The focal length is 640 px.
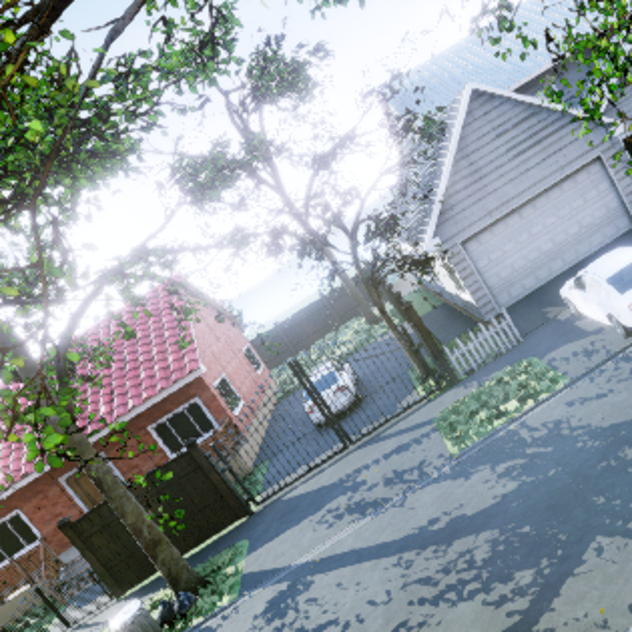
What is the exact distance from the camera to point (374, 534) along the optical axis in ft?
40.7

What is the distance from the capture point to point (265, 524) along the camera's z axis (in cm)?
1649

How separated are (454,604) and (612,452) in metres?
3.47

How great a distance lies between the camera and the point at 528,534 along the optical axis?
9.08m

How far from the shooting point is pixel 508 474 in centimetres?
1111

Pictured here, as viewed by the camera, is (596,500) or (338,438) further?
(338,438)

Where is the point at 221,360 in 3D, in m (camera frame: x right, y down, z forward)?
(-3.46, 1.84, 26.69)

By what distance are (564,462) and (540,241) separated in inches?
393

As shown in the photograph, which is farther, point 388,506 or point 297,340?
point 297,340

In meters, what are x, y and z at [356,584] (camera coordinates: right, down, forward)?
(0.76, 4.71, 11.09)

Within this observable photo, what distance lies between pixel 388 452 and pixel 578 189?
9804 millimetres

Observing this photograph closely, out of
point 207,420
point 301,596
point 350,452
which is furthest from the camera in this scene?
point 207,420

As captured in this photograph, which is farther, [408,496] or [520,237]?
[520,237]

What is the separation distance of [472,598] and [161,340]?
18.1 meters

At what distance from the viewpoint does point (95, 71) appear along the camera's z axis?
6.33m

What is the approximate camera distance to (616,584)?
23.1ft

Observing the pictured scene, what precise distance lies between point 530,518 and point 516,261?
1082 centimetres

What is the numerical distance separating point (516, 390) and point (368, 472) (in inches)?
161

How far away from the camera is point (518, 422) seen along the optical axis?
42.3ft

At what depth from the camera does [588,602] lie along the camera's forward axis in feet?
23.2

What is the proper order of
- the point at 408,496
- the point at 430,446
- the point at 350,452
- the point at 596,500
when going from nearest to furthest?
the point at 596,500 < the point at 408,496 < the point at 430,446 < the point at 350,452

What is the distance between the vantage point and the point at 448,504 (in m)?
11.6

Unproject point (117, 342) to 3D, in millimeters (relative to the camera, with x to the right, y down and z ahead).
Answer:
(-7125, 1078, 26117)
